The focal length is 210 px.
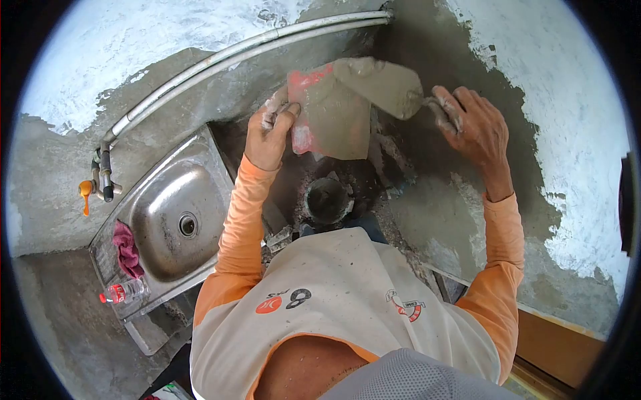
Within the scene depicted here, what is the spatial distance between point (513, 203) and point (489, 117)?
0.515ft

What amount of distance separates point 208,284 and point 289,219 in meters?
1.15

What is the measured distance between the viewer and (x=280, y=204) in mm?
1411

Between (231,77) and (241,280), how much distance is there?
0.52 metres

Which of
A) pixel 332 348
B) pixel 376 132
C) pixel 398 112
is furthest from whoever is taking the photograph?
pixel 376 132

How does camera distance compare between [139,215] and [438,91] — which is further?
[139,215]

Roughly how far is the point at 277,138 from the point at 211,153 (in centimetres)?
42.4

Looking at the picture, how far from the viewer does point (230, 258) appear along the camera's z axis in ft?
1.14

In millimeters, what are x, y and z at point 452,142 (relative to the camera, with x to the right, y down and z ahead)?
(201, -96, 261)

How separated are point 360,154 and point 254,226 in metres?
0.23

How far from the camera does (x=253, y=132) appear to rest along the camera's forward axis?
279 mm

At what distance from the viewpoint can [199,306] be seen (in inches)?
10.52

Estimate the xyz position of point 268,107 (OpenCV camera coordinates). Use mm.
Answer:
(-77, -139, 266)

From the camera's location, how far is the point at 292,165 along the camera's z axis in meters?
1.38

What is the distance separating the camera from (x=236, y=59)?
368 mm

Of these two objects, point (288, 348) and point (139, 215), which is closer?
point (288, 348)

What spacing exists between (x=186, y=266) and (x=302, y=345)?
2.320 ft

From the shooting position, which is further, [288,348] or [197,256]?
[197,256]

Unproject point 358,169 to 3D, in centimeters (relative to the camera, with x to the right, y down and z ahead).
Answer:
(26.0, -25.4, 146.3)

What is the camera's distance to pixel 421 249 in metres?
1.21

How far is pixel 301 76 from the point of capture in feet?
0.83

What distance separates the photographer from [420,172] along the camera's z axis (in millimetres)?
845

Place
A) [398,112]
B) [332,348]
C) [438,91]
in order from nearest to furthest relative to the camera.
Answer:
1. [332,348]
2. [438,91]
3. [398,112]
